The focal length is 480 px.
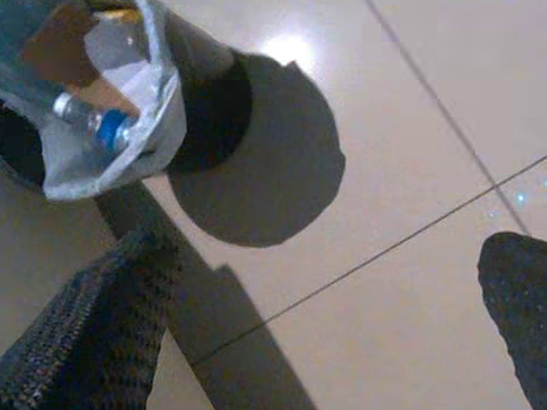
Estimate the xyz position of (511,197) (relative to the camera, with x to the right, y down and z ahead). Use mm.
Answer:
(310, -9, 613)

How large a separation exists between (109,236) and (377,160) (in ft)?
1.326

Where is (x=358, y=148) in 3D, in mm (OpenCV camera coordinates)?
(119, -79, 673)

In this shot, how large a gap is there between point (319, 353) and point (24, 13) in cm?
58.2

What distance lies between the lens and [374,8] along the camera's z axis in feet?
2.149

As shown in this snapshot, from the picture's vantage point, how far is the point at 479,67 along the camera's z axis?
61.3cm

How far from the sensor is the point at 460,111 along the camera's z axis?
626 millimetres

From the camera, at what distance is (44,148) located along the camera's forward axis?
20.69 inches

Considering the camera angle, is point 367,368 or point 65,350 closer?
point 65,350

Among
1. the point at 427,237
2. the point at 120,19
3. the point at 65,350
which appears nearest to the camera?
the point at 65,350

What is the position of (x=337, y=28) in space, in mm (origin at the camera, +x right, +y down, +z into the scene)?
(90, -248, 674)

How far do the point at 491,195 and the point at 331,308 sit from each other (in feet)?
0.903

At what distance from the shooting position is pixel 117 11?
559 millimetres

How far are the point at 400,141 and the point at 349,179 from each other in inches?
3.43

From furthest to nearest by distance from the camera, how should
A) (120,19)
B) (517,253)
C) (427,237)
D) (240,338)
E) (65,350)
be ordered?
(240,338)
(427,237)
(120,19)
(517,253)
(65,350)

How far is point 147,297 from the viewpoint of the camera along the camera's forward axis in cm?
8.7

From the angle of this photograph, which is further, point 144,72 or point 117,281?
point 144,72

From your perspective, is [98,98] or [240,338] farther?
[240,338]

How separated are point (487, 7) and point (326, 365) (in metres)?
0.546

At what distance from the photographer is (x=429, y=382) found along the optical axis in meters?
0.666

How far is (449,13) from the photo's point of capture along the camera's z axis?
62.1 cm

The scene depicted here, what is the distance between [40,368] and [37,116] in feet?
1.825

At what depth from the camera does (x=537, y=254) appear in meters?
0.081
